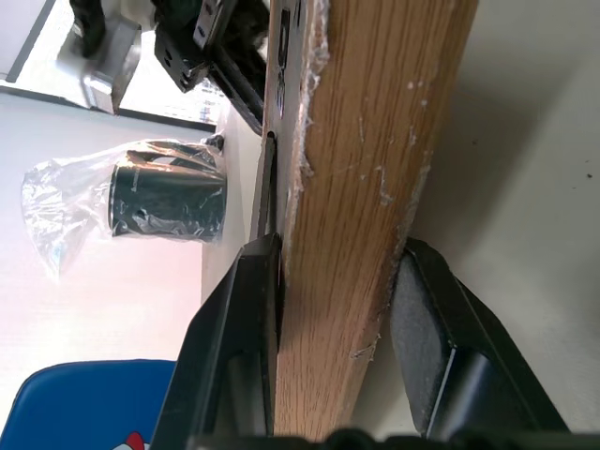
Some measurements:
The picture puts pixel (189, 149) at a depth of 45cm.
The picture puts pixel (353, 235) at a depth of 8cm.
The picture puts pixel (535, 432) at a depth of 6cm.
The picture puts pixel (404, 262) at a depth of 8cm.
